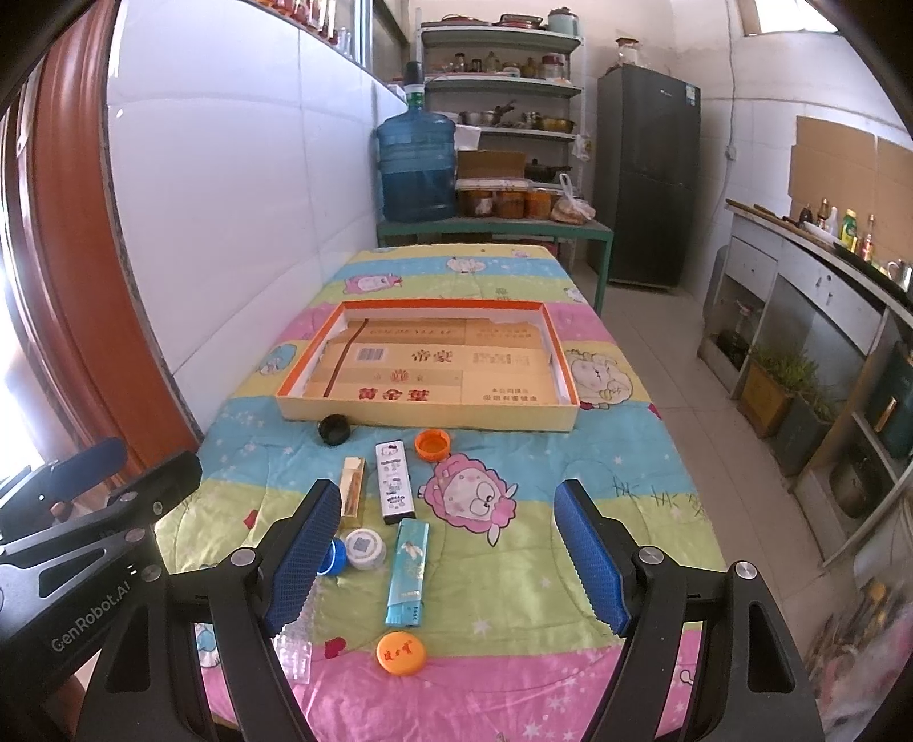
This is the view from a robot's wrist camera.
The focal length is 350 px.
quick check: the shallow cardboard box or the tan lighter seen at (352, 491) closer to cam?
The tan lighter, it seems.
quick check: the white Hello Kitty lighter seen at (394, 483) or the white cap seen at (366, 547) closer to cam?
The white cap, it seems.
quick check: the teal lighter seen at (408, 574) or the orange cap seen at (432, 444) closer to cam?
The teal lighter, it seems.
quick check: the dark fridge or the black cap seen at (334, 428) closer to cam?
The black cap, it seems.
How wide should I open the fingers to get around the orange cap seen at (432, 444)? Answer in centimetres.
That'd be about 3.2 centimetres.
